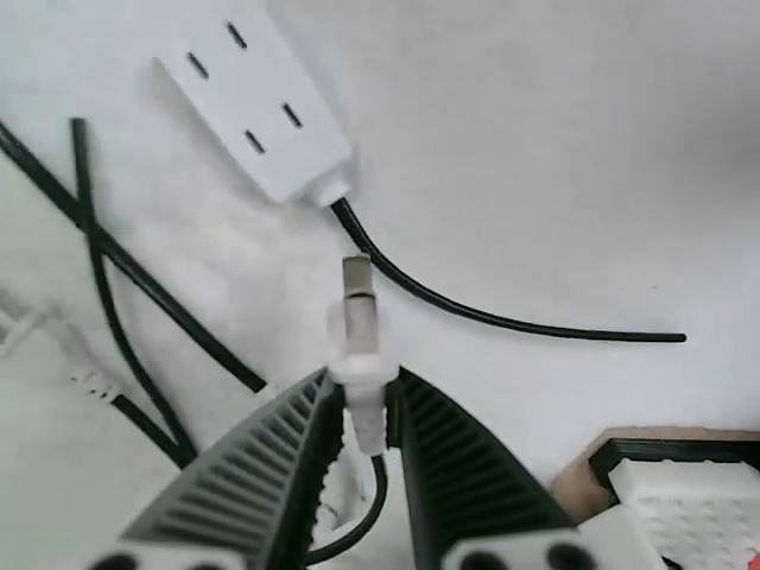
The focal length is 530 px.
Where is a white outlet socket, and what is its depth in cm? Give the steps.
Pixel: (255, 101)
Edge pixels: (210, 129), (303, 67)
Apparent size = √((303 − 210)² + (129 − 67)²) = 112 px
Actual size ≈ 2.8 cm
Depth = focal length × actual size / apparent size = 530 × 2.8 / 112 = 13.2 cm
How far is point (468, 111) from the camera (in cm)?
15.5
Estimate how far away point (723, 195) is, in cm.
16.4
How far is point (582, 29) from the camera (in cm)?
14.6
